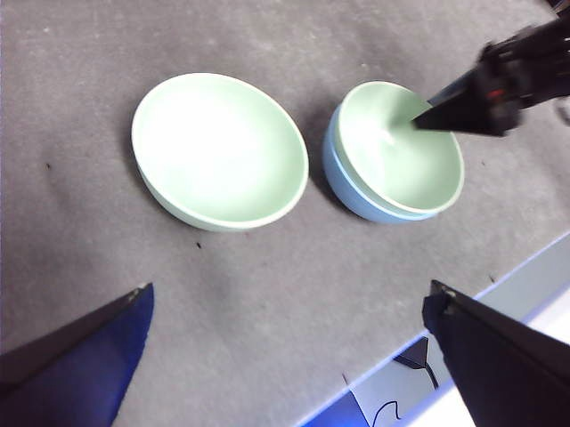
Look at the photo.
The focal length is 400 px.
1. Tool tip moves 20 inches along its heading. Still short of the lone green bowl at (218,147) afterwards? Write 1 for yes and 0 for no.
0
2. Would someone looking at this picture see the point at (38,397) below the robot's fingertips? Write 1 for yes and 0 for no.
1
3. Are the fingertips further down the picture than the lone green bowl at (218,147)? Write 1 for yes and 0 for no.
1
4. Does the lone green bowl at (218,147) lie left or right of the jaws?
left
